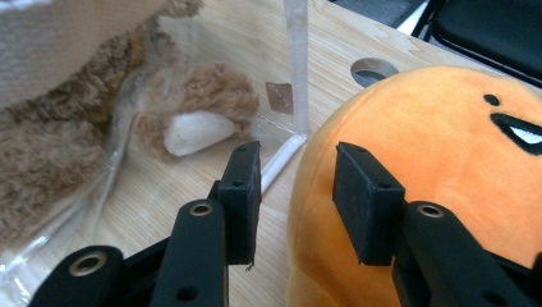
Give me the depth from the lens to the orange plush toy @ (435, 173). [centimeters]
About 9.4 centimeters.
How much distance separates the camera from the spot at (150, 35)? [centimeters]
About 18.2 centimeters.
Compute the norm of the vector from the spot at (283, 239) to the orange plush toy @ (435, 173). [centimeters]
About 11.2 centimeters.
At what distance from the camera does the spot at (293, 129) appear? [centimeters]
About 23.0 centimeters.
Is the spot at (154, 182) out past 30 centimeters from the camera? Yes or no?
No.
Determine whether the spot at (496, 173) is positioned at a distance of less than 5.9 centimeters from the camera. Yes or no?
No.
